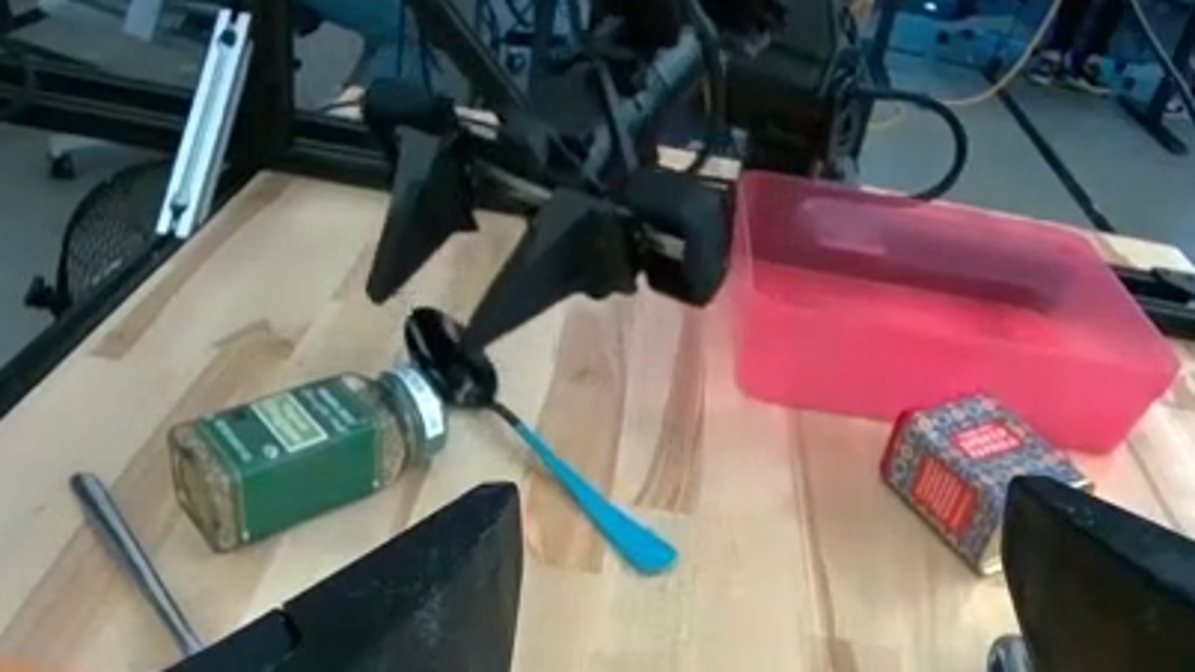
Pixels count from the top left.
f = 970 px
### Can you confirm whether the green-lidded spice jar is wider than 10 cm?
Nope

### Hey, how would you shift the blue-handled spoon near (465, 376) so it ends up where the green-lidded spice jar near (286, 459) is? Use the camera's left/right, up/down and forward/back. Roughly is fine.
5 cm to the left, 3 cm down, 11 cm back

